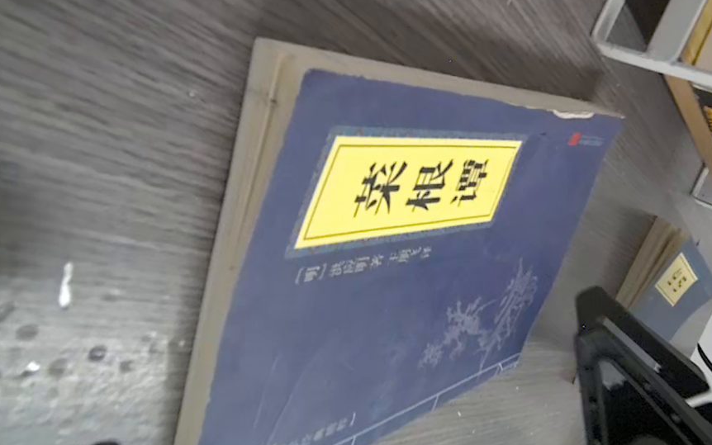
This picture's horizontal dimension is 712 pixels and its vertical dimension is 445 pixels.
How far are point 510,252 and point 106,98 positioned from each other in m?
0.169

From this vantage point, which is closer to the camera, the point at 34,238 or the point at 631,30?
the point at 34,238

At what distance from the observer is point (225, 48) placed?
11.8 centimetres

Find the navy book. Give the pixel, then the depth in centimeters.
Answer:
(375,287), 17.6 centimeters

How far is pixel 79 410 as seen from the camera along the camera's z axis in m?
0.134

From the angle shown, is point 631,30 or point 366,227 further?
point 631,30

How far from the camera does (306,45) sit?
0.434 feet

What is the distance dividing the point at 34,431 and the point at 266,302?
0.055 metres

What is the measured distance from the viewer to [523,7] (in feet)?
0.608

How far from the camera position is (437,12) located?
158 mm

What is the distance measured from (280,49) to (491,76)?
0.318 feet

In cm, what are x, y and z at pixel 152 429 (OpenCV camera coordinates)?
(-5.3, 4.9, 15.2)

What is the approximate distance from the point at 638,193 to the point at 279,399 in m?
0.282

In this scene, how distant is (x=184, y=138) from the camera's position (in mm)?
121

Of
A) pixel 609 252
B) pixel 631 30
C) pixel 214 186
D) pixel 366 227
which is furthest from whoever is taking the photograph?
pixel 609 252

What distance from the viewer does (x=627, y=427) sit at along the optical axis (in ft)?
0.914

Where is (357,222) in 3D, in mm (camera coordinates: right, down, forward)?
(1, -1, 154)

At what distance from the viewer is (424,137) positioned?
154 millimetres
